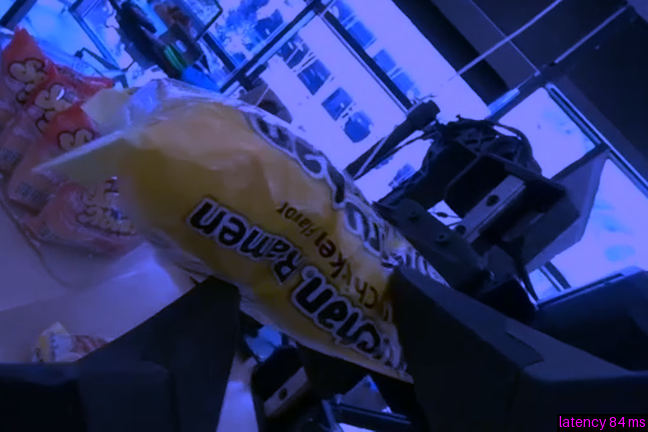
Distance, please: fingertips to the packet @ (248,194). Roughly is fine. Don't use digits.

four centimetres

